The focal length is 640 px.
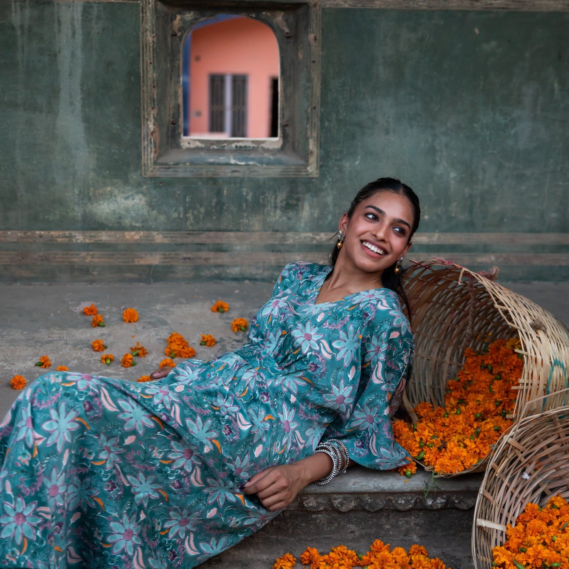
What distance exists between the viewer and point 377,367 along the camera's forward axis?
231 cm

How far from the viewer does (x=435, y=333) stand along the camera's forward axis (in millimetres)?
3184

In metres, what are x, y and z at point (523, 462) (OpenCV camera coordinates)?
(0.84, 0.63, 2.26)

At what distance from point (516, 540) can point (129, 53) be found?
4.43 metres

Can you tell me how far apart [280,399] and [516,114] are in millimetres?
4076

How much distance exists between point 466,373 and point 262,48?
518 inches

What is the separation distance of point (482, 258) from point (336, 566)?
3.75 metres

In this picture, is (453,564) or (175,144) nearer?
(453,564)

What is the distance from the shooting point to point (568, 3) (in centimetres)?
521

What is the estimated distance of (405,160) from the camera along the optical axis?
5402mm

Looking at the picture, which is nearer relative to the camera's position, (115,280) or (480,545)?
(480,545)

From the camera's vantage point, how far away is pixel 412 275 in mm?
3129

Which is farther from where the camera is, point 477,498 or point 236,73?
point 236,73

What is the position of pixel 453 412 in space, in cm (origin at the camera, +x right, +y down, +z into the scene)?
(75, 57, 286)

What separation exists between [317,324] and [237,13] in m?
3.76

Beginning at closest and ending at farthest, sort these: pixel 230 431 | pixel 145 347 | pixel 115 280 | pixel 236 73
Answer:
pixel 230 431 → pixel 145 347 → pixel 115 280 → pixel 236 73

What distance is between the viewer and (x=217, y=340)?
13.5ft

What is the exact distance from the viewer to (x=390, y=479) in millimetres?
2463

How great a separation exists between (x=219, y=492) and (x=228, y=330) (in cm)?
224

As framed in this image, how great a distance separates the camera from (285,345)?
239cm

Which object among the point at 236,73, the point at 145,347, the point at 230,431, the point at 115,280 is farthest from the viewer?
the point at 236,73

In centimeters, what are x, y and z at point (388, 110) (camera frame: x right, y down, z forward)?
(86, -144, 531)

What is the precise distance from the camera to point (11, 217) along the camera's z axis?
207 inches
